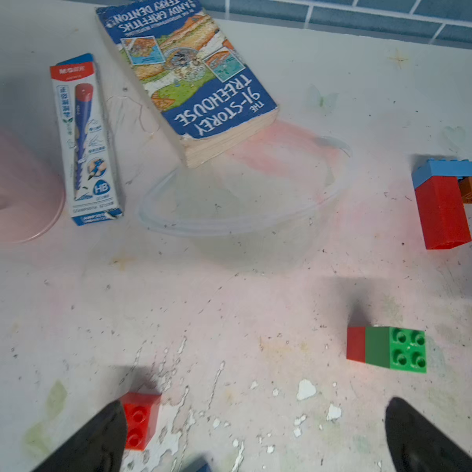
[request] If the red square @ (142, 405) were slid straight up to the top edge of the photo, would it still be in the left half?
[reply] yes
[request] Sweeping your eyes across from the left edge, would the red square be seen before or after the midpoint?
[reply] before
